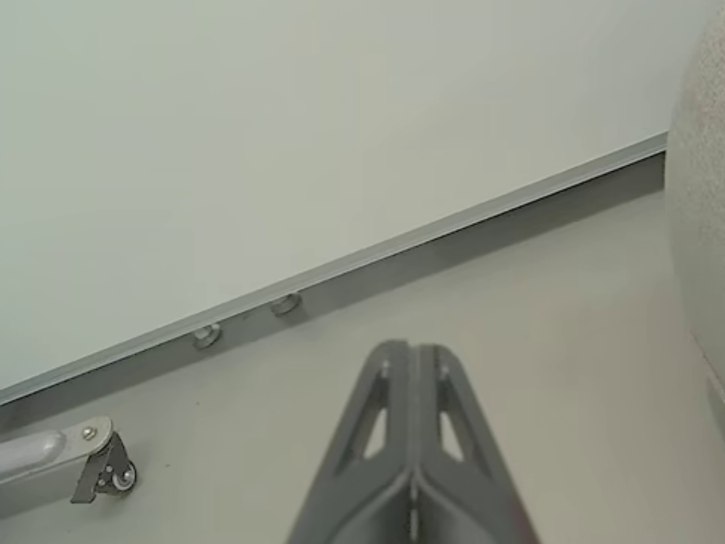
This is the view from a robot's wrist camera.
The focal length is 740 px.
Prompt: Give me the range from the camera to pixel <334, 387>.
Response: Maybe 75.6 centimetres.

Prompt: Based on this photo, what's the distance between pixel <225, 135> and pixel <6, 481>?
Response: I'd say 42.8 centimetres.

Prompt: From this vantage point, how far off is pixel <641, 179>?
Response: Maybe 78.0 centimetres.

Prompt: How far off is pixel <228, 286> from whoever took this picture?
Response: Its depth is about 79.5 centimetres.

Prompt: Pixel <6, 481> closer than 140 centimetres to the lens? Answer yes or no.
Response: Yes

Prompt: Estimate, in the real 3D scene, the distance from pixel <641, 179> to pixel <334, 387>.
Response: Roughly 39.5 centimetres.

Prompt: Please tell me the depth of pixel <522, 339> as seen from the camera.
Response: Depth: 69.3 centimetres.

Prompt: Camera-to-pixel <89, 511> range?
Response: It's 78.0 centimetres away.

